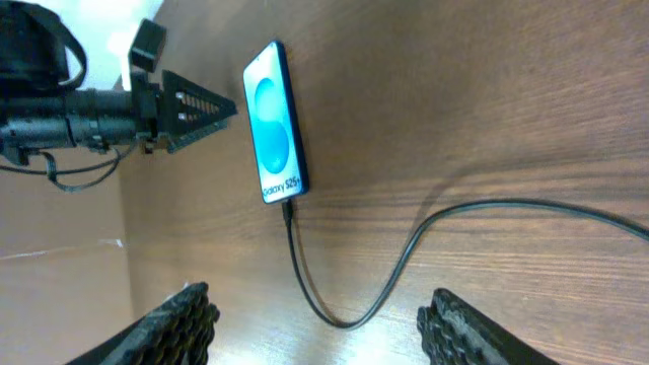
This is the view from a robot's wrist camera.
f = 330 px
Q: on the wrist cam picture how far up or down is the phone at (267, 80) from where the fingers aim
A: Up 2.4 centimetres.
Q: From this vantage point, how far off is the phone at (267, 80)?
A: About 34.7 centimetres.
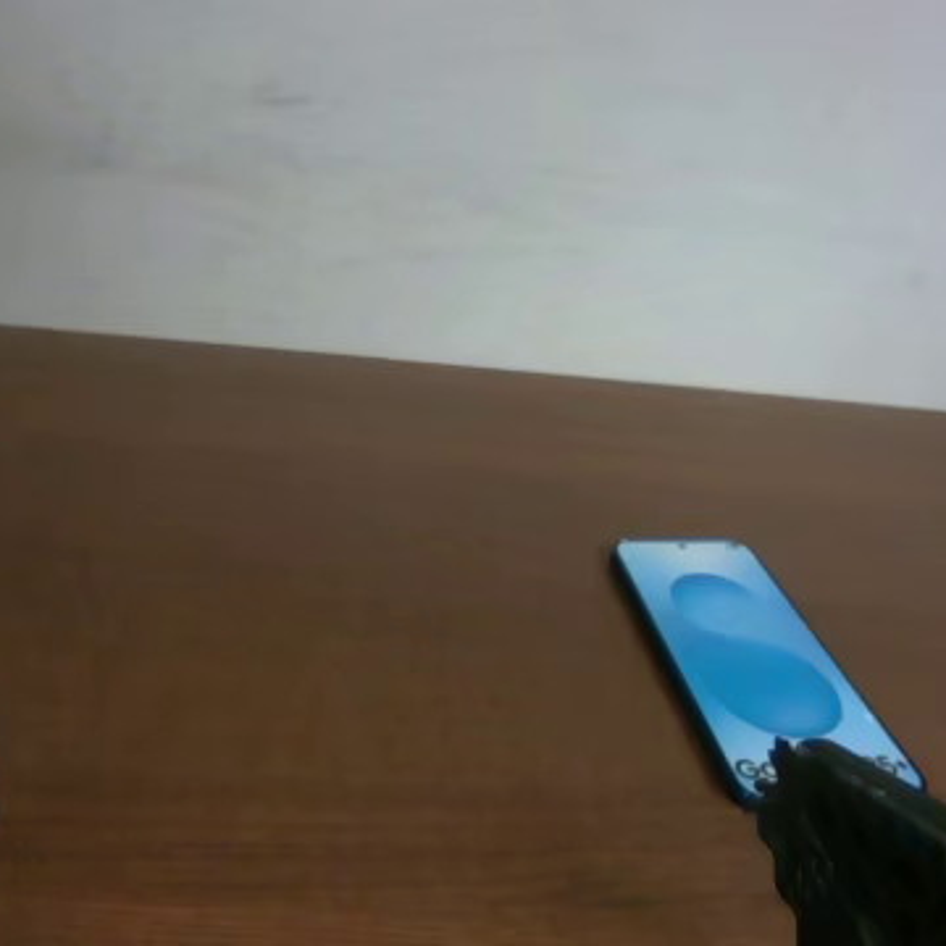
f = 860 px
Q: From this vantage point, how far off is the phone at (765, 687)?
A: About 35.1 centimetres.
